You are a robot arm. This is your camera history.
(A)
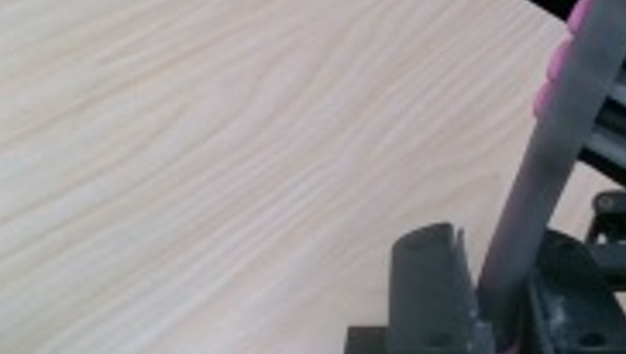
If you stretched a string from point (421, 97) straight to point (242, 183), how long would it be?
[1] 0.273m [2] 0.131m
[2]
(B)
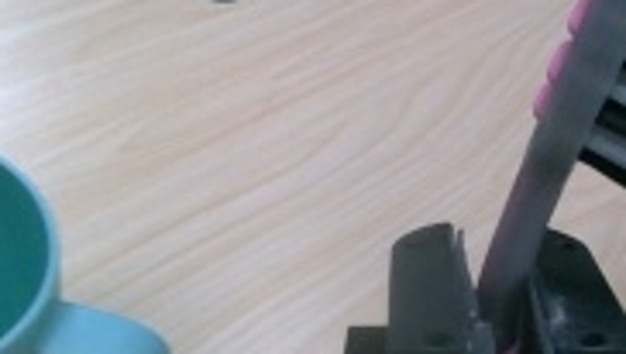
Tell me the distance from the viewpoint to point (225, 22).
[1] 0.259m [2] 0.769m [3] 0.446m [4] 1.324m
[3]
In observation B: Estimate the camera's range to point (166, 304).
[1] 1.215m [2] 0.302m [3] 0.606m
[2]
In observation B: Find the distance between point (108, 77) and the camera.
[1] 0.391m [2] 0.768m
[1]
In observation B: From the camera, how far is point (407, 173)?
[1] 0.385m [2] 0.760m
[1]
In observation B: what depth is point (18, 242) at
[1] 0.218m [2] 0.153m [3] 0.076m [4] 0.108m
[1]
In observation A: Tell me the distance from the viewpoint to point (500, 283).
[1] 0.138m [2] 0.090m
[2]
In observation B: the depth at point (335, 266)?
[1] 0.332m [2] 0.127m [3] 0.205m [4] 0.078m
[1]
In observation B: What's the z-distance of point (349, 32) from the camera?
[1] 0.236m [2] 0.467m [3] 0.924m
[2]
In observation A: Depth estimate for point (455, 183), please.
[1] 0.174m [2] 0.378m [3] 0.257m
[2]
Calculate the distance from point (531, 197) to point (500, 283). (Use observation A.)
0.012m
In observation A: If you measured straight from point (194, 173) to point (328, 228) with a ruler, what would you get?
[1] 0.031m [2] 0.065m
[2]
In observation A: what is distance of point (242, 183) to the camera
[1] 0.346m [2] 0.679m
[1]
